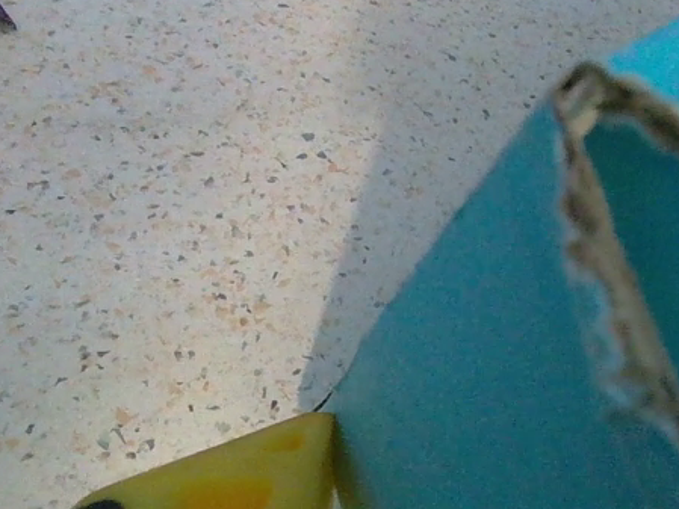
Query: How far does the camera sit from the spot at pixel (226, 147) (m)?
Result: The depth is 0.195 m.
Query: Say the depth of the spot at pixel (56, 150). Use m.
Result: Depth: 0.184 m.
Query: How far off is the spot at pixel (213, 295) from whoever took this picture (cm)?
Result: Approximately 16.8 cm.
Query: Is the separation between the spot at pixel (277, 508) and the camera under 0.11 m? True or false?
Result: true
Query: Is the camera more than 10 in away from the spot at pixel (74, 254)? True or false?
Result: false
